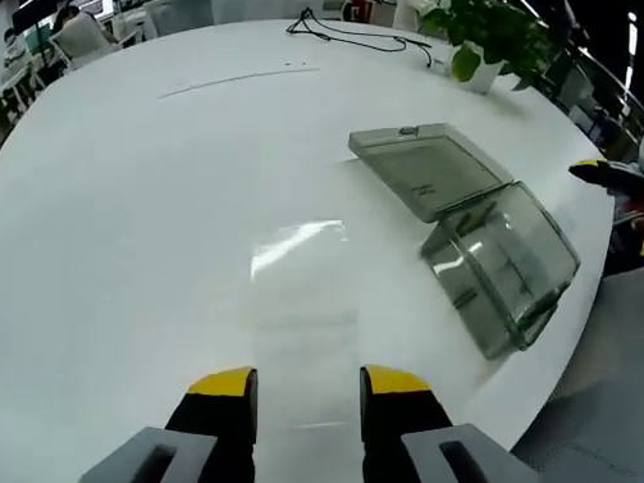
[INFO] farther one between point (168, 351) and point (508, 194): Point (508, 194).
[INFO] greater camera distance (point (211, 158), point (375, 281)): Point (211, 158).
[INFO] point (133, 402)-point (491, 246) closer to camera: Point (133, 402).
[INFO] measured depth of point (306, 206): 22.4 centimeters.
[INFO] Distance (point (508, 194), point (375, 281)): 18.4 centimeters.
